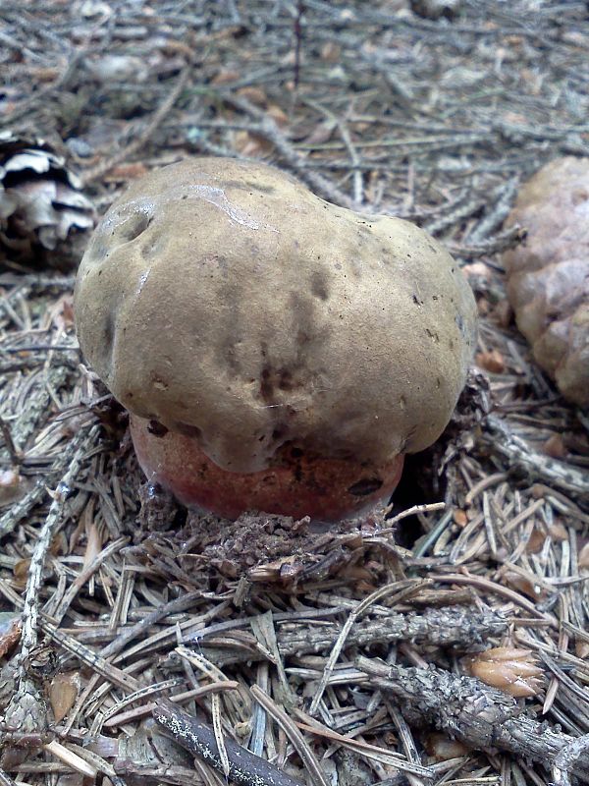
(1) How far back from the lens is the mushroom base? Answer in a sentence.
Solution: Looking through the camera, the mushroom base is about 17.3 centimetres away.
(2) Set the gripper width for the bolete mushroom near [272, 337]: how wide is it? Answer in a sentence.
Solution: Edge to edge, the bolete mushroom near [272, 337] spans 7.2 centimetres.
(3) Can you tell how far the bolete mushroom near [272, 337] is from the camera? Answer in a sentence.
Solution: In camera coordinates, the bolete mushroom near [272, 337] has a depth of 15.4 centimetres.
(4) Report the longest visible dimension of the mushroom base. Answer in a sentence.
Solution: The physical length of the mushroom base comes to roughly 5.0 centimetres.
